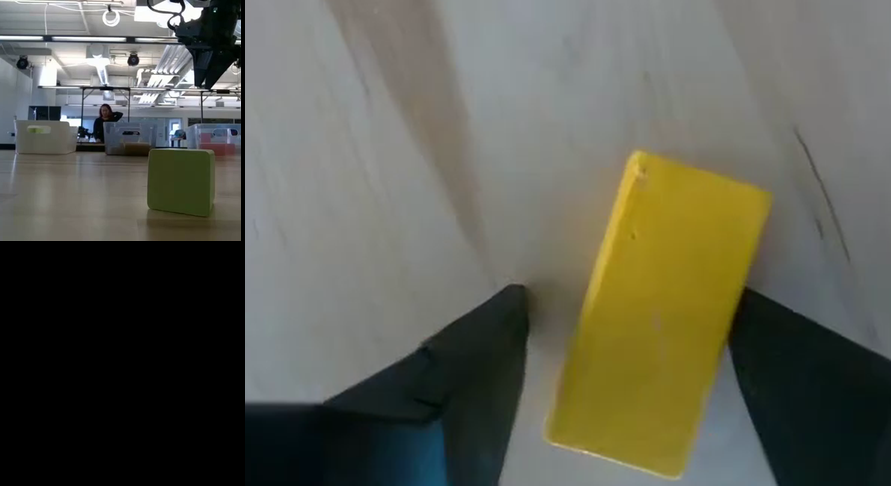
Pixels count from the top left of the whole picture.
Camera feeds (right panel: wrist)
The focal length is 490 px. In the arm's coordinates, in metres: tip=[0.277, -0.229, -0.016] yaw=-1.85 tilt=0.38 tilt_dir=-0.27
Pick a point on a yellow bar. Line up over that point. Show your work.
Yellow bar: pixel (664, 313)
Going straight down, the gripper lands at: (636, 311)
Error right in the picture ≈ 0.003 m
Error up in the picture ≈ 0.003 m
Picture right, in the arm's axes = (cos(yaw), sin(yaw)) = (cos(-1.85), sin(-1.85)) = (-0.276, -0.961)
Picture up, in the arm's axes = (-sin(yaw), cos(yaw)) = (0.961, -0.276)
Move = error right × picture right + error up × picture up = 0.003 × (-0.276, -0.961) + 0.003 × (0.961, -0.276) = (0.002, -0.004) m
Target = tip + move = (0.277, -0.229) + (0.002, -0.004) = (0.279, -0.233) m
Length of the move = √(0.002² + (-0.004)²) = 0.004 m
Lined up already (within 0.02 m)? 0.004 < 0.02, so yes
